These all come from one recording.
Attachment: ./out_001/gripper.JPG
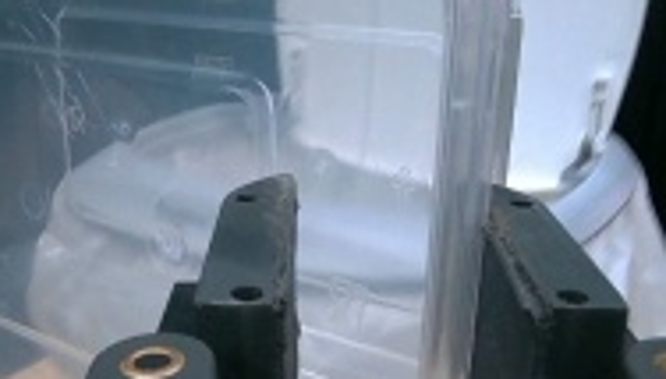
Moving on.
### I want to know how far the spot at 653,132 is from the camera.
2.008 m.

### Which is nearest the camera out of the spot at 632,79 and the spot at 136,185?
The spot at 136,185.

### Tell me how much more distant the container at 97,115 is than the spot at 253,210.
0.084 m.

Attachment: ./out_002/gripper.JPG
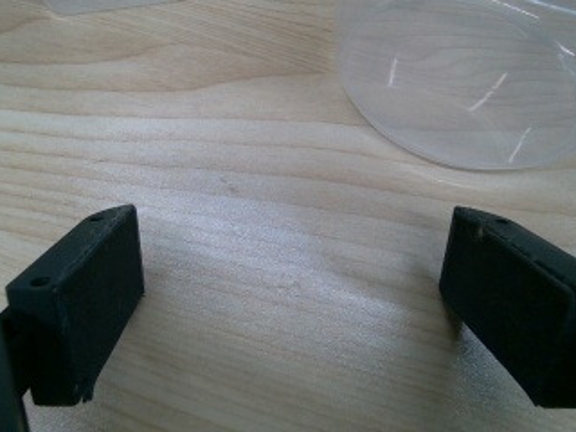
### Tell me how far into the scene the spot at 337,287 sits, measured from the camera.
0.103 m.

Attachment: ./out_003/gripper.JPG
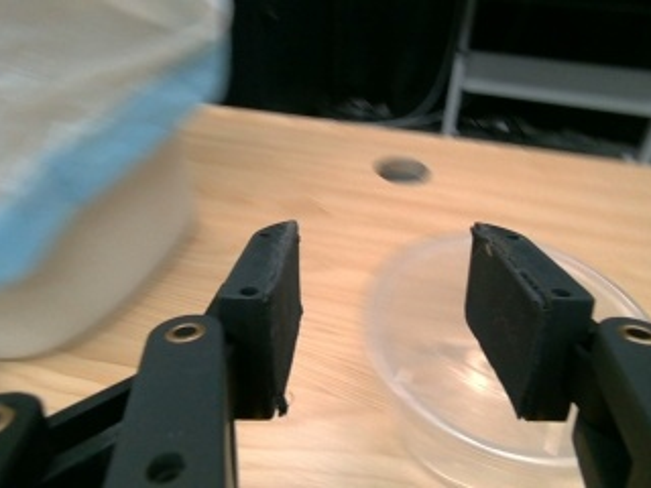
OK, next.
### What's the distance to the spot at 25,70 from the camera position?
0.173 m.

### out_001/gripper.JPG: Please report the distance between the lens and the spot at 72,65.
0.177 m.

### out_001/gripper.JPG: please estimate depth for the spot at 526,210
0.096 m.

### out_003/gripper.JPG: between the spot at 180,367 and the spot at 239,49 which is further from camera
The spot at 239,49.

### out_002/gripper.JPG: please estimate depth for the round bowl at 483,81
0.141 m.

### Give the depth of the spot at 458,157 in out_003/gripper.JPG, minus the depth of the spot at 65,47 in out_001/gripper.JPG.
0.249 m.

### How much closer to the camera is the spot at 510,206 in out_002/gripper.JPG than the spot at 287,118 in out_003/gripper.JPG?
0.383 m.

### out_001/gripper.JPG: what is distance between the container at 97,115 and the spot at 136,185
0.019 m.

